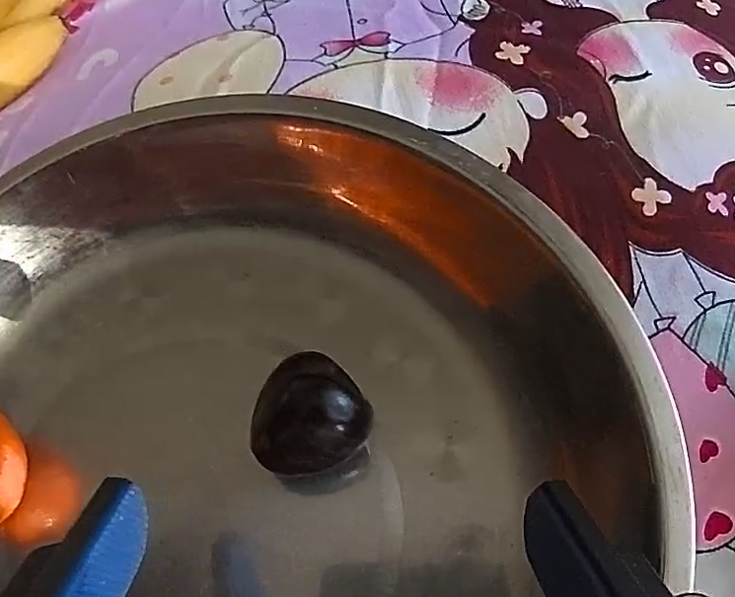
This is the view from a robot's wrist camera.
Input: How far does the camera sit from the point at [706, 530]? Answer in inches.
Output: 5.1
Input: please estimate depth for the point at [728, 310]
Answer in inches.
Output: 6.2
Input: Estimate the camera's range to the point at [301, 444]. Answer in inches.
Output: 5.2
Input: How distant is the point at [17, 450] from the point at [728, 310]? Answer in inches.
Output: 8.1
Input: what is distance of the point at [17, 450] to the camera
Answer in inches.
Output: 5.5
Input: Given the point at [456, 339] and the point at [119, 39], return the one closer to the camera.
Output: point at [456, 339]
Input: At what distance from the camera does the point at [117, 221] appear? Answer in inches.
Output: 7.1
Input: If I drew a straight line from the point at [706, 530] to the point at [301, 444], how long would it be? Answer in inches.
Output: 4.2
